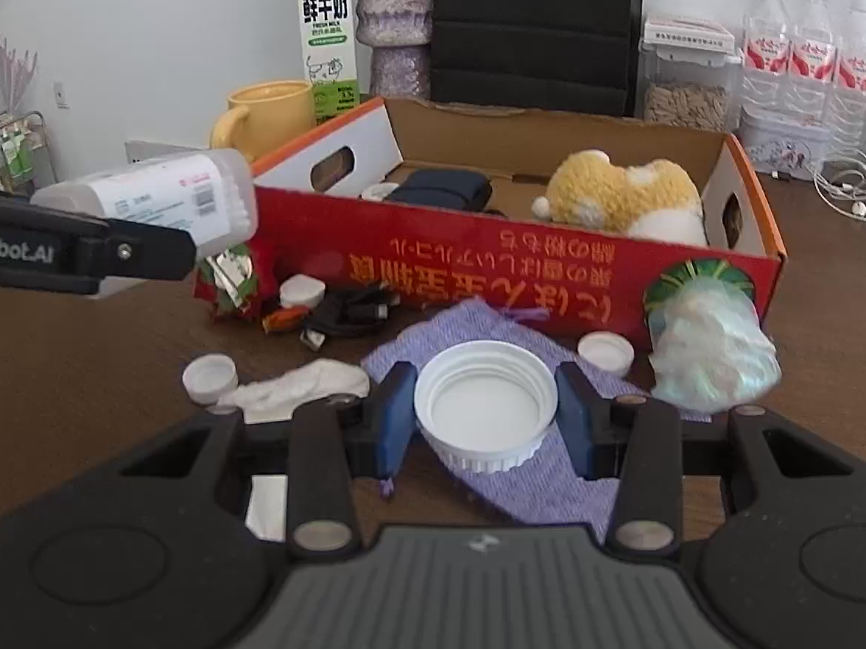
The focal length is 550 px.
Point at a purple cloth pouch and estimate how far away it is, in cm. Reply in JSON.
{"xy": [560, 495], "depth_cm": 20.3}
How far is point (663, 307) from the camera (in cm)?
25.8
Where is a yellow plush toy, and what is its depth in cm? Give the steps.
Location: (622, 193)
Endpoints: (548, 182), (702, 206)
Size in the image = sqrt((702 - 548)^2 + (206 - 182)^2) = 156 px
Real size ≈ 10.1 cm
Depth = focal length * real size / size in the image = 550 * 10.1 / 156 = 35.6 cm
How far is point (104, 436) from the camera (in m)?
0.217
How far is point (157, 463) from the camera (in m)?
0.070
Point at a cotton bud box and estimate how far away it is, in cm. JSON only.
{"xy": [155, 193], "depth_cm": 17.2}
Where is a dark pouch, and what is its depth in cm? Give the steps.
Location: (442, 186)
Endpoints: (401, 183), (491, 193)
Size in the image = sqrt((491 - 401)^2 + (193 - 183)^2) = 91 px
Real size ≈ 6.8 cm
Depth = focal length * real size / size in the image = 550 * 6.8 / 91 = 41.1 cm
